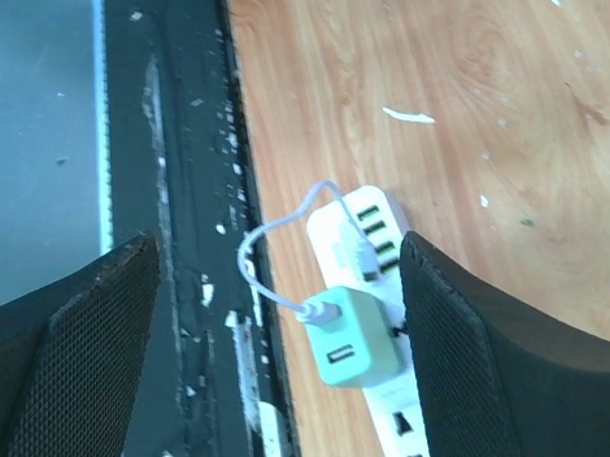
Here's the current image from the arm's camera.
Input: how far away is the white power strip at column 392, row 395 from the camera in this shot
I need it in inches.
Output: About 10.5 inches.
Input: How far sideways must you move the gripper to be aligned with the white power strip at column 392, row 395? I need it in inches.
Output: Right 2.0 inches.
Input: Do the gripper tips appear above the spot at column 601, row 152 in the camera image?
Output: No.
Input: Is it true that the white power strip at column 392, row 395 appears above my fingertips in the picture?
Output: No.
